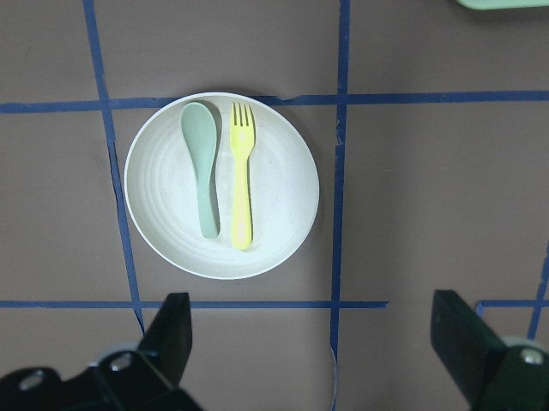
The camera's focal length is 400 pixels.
**The plate located at (x=159, y=173), left or right of the fingertips, and how much?**
14.7 cm to the left

**Along the line the hand is pointing, how far ahead of the fingertips does the plate located at (x=159, y=173) lie?**
27.2 cm

**To have my jaws aim straight at the plate located at (x=159, y=173), which way in my camera view: up or down?**
up

